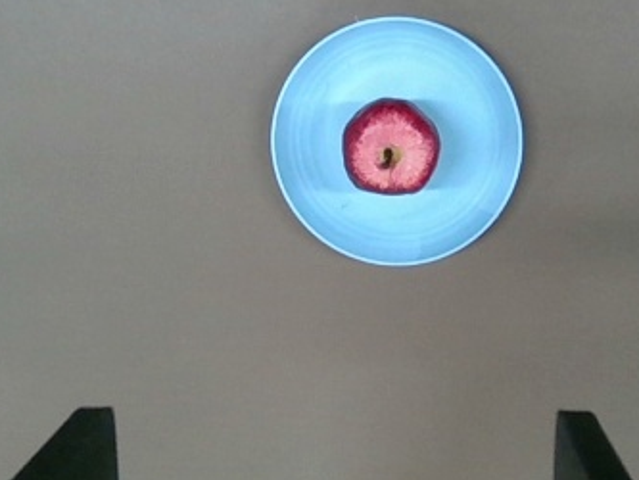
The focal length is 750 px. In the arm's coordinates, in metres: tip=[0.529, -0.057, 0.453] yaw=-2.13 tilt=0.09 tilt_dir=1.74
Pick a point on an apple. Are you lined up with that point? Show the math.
Apple: pixel (390, 141)
Going straight down, the gripper lands at: (404, 181)
Offset right in the image ≈ -0.009 m
Offset up in the image ≈ 0.030 m
Image right, in the arm's axes = (cos(yaw), sin(yaw)) = (cos(-2.13), sin(-2.13)) = (-0.531, -0.848)
Image up, in the arm's axes = (-sin(yaw), cos(yaw)) = (0.848, -0.531)
Move = offset right × image right + offset up × image up = -0.009 × (-0.531, -0.848) + 0.030 × (0.848, -0.531) = (0.030, -0.008) m
New position = tip + move = (0.529, -0.057) + (0.030, -0.008) = (0.559, -0.065) m
Length of the move = √(0.030² + (-0.008)²) = 0.031 m
Lined up (within 0.02 m)? 0.031 ≥ 0.02, so no
